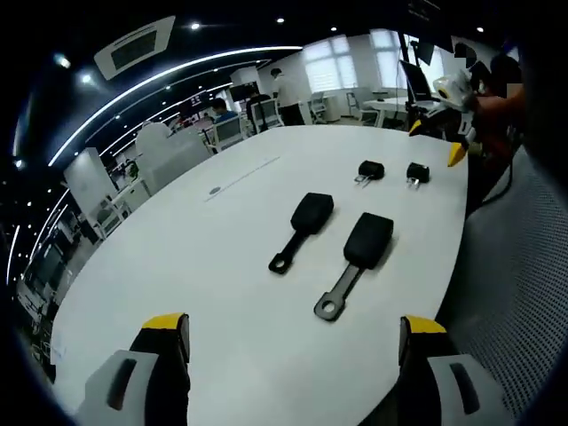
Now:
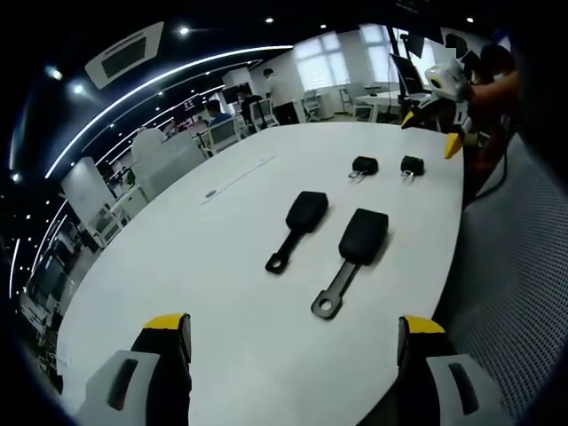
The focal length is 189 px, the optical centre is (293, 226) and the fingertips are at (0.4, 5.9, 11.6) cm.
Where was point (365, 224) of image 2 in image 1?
[370, 228]
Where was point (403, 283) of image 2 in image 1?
[406, 287]
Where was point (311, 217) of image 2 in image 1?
[316, 219]
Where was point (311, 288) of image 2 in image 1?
[313, 289]
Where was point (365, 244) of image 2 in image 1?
[370, 248]
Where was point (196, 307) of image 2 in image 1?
[196, 303]
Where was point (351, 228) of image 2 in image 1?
[356, 232]
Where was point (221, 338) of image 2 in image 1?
[221, 336]
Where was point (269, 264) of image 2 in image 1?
[272, 264]
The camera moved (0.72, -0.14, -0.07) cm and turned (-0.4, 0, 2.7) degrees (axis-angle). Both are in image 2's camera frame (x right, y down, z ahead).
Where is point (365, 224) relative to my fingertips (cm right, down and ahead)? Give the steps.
Same point in image 1: (370, 228)
Lens distortion: small
Corrected for the turn = (370, 228) rotated by (0.4, 0, -2.7) degrees = (370, 223)
Disparity in x = 370 - 365 = 5 px, too small to triangulate
Depth ≈ 23.2 cm
Right of the camera ≈ 9.3 cm
Down from the camera ≈ -0.3 cm
From the fingertips = (right, down, depth) - fingertips = (9.3, -0.3, 23.2) - (0.4, 5.9, 11.6) = (8.9, -6.2, 11.6) cm
Would closing now pinch that exact spot? no
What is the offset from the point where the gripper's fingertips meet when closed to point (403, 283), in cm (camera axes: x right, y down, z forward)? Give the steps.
Same point in image 1: (406, 287)
Lens distortion: too large to triangulate
Depth ≈ 18.7 cm
Right of the camera ≈ 12.9 cm
Down from the camera ≈ 6.7 cm
From the fingertips = (right, down, depth) - fingertips = (12.9, 6.7, 18.7) - (0.4, 5.9, 11.6) = (12.5, 0.8, 7.1) cm
Would closing now pinch that exact spot? no
